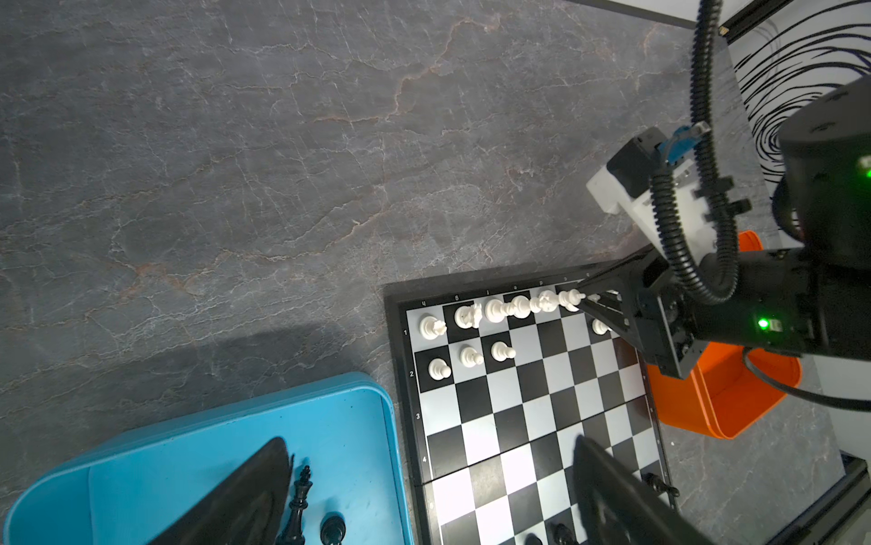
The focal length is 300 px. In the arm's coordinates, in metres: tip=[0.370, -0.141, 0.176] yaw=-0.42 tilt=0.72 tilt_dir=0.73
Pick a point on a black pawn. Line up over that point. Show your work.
Black pawn: pixel (334, 525)
Going straight down, the gripper lands at: (371, 394)
Gap right in the image ≈ -0.016 m
Gap up in the image ≈ -0.090 m
Image right, in the arm's axes = (cos(yaw), sin(yaw)) = (cos(-0.42), sin(-0.42)) = (0.913, -0.408)
Image up, in the arm's axes = (-sin(yaw), cos(yaw)) = (0.408, 0.913)
Move = gap right × image right + gap up × image up = -0.016 × (0.913, -0.408) + (-0.090) × (0.408, 0.913) = (-0.051, -0.076) m
Target = tip + move = (0.370, -0.141) + (-0.051, -0.076) = (0.319, -0.217) m
Length of the move = √((-0.051)² + (-0.076)²) = 0.092 m
Lined up to begin with (within 0.02 m)? 0.092 ≥ 0.02, so no
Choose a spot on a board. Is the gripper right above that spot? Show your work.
Board: pixel (497, 421)
Going straight down, the gripper lands at: (371, 394)
Gap right in the image ≈ 0.119 m
Gap up in the image ≈ -0.034 m
Image right, in the arm's axes = (cos(yaw), sin(yaw)) = (cos(-0.42), sin(-0.42)) = (0.913, -0.408)
Image up, in the arm's axes = (-sin(yaw), cos(yaw)) = (0.408, 0.913)
Move = gap right × image right + gap up × image up = 0.119 × (0.913, -0.408) + (-0.034) × (0.408, 0.913) = (0.095, -0.080) m
Target = tip + move = (0.370, -0.141) + (0.095, -0.080) = (0.465, -0.221) m
Length of the move = √(0.095² + (-0.080)²) = 0.124 m
Lined up (within 0.02 m)? 0.124 ≥ 0.02, so no
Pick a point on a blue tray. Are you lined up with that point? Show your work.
Blue tray: pixel (116, 494)
Going straight down, the gripper lands at: (371, 394)
Gap right in the image ≈ -0.148 m
Gap up in the image ≈ -0.057 m
Image right, in the arm's axes = (cos(yaw), sin(yaw)) = (cos(-0.42), sin(-0.42)) = (0.913, -0.408)
Image up, in the arm's axes = (-sin(yaw), cos(yaw)) = (0.408, 0.913)
Move = gap right × image right + gap up × image up = -0.148 × (0.913, -0.408) + (-0.057) × (0.408, 0.913) = (-0.158, 0.008) m
Target = tip + move = (0.370, -0.141) + (-0.158, 0.008) = (0.212, -0.133) m
Length of the move = √((-0.158)² + 0.008²) = 0.158 m
Lined up (within 0.02 m)? 0.158 ≥ 0.02, so no
